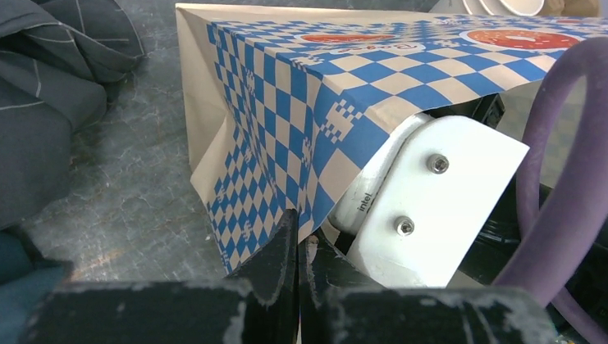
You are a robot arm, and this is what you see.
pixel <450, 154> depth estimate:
3.8 inches.
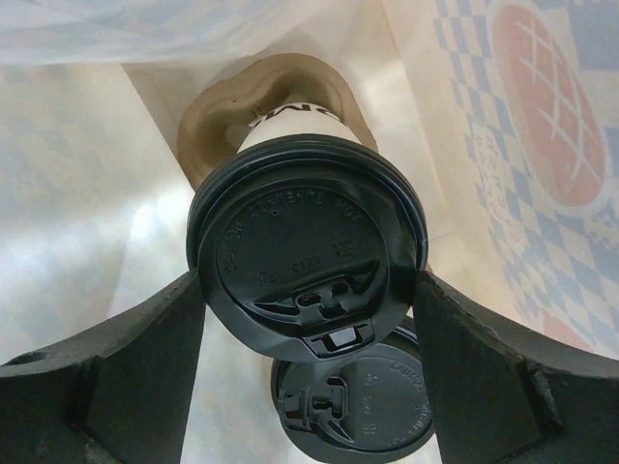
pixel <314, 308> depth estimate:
5.9 inches.
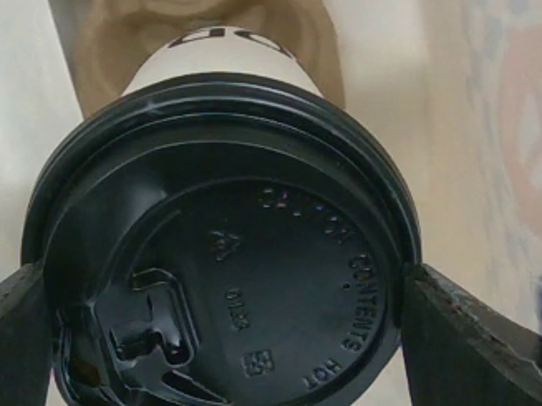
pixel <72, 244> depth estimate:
5.4 inches.
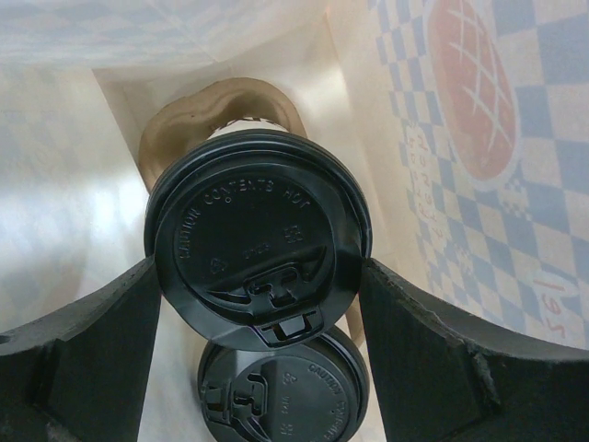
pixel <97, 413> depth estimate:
3.3 inches.
